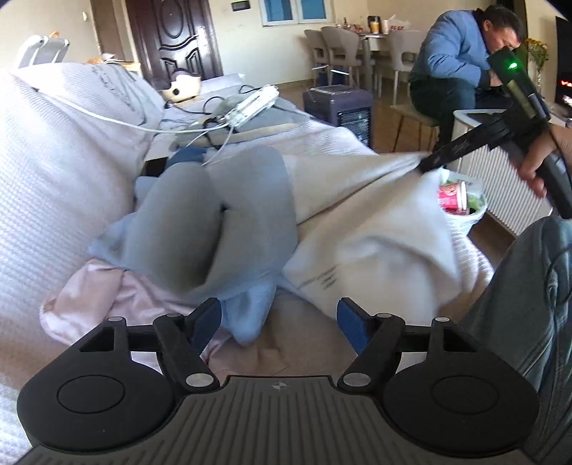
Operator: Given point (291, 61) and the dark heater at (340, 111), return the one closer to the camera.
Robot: the dark heater at (340, 111)
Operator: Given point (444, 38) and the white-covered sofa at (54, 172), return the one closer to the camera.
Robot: the white-covered sofa at (54, 172)
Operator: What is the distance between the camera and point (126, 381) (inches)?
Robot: about 2.1 inches
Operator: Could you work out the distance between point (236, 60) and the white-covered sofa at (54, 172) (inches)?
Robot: about 131.8 inches
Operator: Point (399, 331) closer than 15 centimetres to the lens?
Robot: yes
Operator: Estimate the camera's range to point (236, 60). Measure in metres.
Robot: about 2.842 metres
